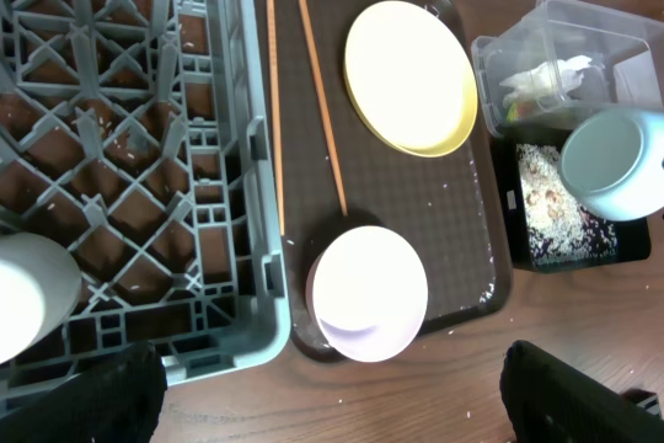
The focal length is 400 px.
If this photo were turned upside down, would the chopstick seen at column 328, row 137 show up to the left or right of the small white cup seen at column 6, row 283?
Left.
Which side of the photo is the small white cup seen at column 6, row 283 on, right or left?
Left.
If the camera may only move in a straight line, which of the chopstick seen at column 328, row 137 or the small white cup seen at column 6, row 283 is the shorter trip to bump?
The small white cup.
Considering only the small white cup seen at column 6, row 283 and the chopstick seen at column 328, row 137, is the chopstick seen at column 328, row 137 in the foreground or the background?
The background.
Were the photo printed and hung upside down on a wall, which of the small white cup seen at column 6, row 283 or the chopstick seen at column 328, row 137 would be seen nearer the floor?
The chopstick.
